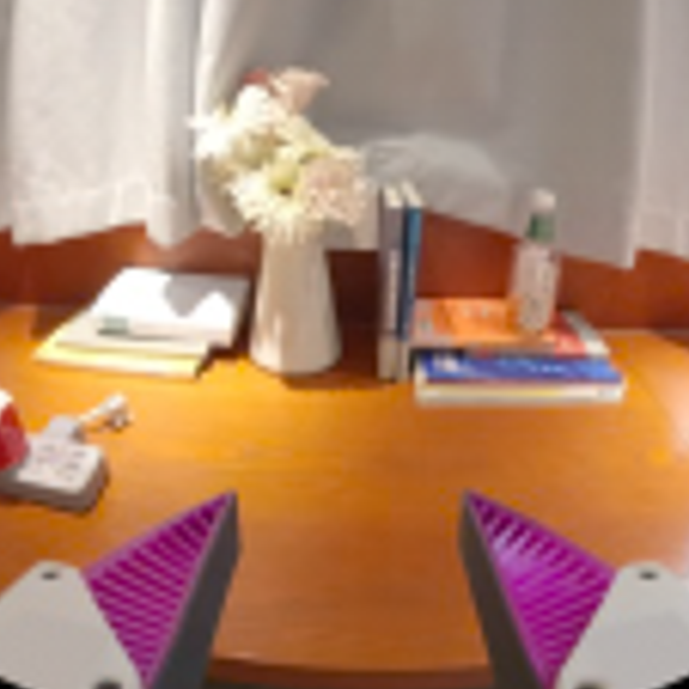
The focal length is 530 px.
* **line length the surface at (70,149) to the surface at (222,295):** 0.325 m.
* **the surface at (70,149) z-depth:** 0.675 m.
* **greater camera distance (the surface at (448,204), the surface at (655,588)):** The surface at (448,204).
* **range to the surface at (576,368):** 0.696 m.
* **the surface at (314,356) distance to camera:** 0.729 m.
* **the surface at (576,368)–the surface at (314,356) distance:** 0.365 m.
